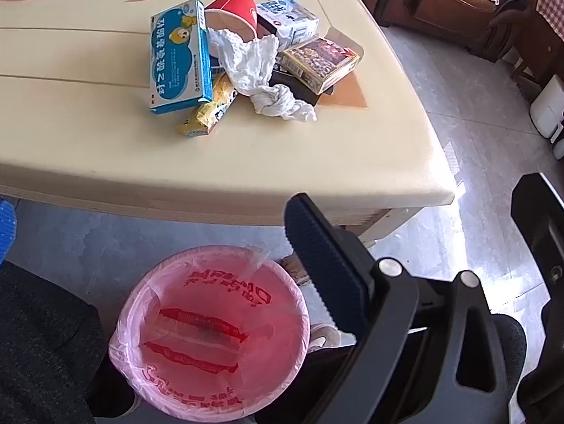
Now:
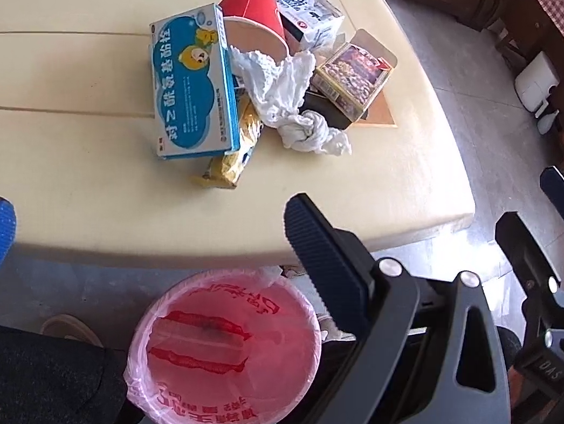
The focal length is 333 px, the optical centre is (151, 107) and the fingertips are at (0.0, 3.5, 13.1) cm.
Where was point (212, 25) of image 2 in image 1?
[193, 12]
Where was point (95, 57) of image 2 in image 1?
[109, 47]
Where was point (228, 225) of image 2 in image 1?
[204, 167]
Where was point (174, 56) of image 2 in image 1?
[166, 36]
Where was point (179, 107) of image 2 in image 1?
[167, 70]
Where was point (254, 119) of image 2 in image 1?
[228, 86]
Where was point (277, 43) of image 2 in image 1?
[247, 28]
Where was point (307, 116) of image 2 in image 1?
[274, 87]
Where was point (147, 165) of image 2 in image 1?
[141, 119]
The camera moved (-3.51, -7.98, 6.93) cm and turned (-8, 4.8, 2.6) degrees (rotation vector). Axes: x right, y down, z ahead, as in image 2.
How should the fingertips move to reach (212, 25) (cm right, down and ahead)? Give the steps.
Same point in image 1: (193, 12)
Lens distortion: small
Without the rotation = (193, 12) rotated by (8, -4.8, -2.6) degrees = (161, -41)
Disparity in y = -41 - 25 = -66 px
Pixels from centre = -41 - 107 = -148 px
Depth = (focal length × move down - pixels from centre × move ahead) / disparity = (333 × (-7.98) - (-148) × 6.93) / (-66) = (-2657.34 - (-1025.64)) / (-66) = -1631.7 / (-66) = 24.7 cm
Right of the camera ≈ 4.6 cm
Down from the camera ≈ -6.3 cm
From the fingertips = (right, down, depth) - fingertips = (4.6, -6.3, 24.7) - (0.0, 3.5, 13.1) = (4.6, -9.8, 11.6) cm
Between the fingers? no
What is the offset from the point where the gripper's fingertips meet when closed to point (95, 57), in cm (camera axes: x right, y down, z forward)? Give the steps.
Same point in image 1: (109, 47)
Lens distortion: small
Without the rotation = (109, 47) rotated by (8, -4.8, -2.6) degrees = (74, -1)
Disparity in y = -1 - 57 = -58 px
Pixels from centre = -1 - 107 = -108 px
Depth = (focal length × move down - pixels from centre × move ahead) / disparity = (333 × (-7.98) - (-108) × 6.93) / (-58) = (-2657.34 - (-748.44)) / (-58) = -1908.9 / (-58) = 32.9 cm
Right of the camera ≈ -5.7 cm
Down from the camera ≈ -5.0 cm
From the fingertips = (right, down, depth) - fingertips = (-5.7, -5.0, 32.9) - (0.0, 3.5, 13.1) = (-5.7, -8.5, 19.8) cm
Between the fingers? no
